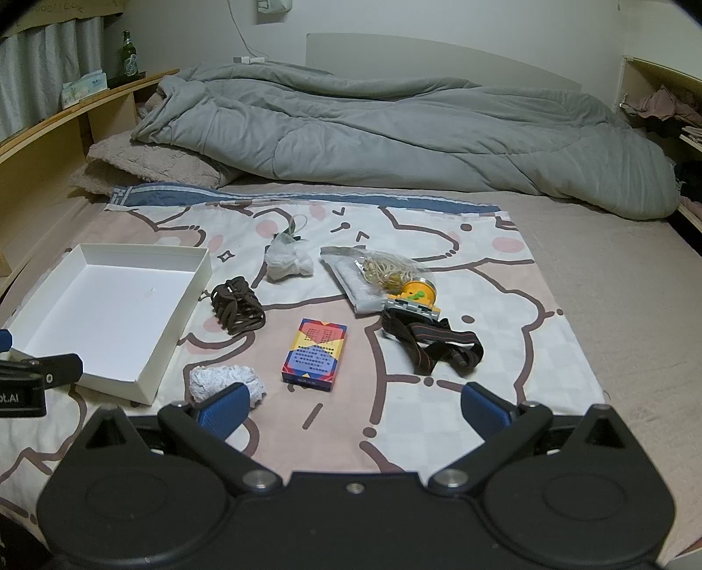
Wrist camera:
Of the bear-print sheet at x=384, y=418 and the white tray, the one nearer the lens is the bear-print sheet.
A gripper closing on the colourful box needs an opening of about 6.0 cm.
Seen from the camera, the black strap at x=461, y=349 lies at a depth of 38.6 cm.
